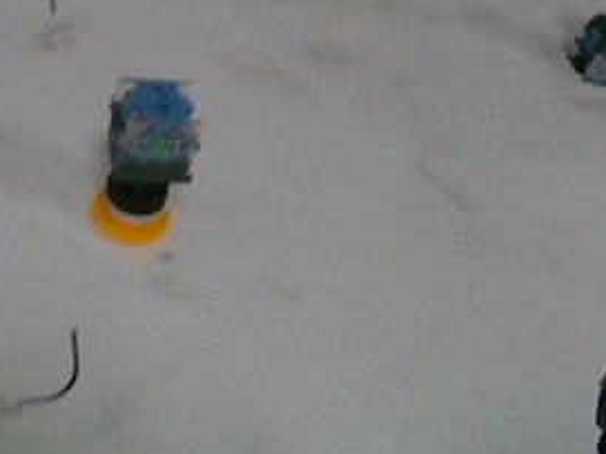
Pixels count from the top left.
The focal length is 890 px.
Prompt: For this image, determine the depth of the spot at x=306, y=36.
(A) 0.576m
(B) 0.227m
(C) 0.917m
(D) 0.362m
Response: A

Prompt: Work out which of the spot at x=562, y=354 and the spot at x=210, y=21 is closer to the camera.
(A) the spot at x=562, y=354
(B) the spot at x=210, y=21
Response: A

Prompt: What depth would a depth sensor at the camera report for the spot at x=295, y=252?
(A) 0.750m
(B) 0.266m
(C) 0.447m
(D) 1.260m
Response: C

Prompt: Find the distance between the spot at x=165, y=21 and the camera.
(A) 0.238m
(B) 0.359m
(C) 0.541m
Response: C

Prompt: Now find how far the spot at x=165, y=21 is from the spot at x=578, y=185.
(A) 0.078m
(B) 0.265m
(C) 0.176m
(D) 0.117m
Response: B

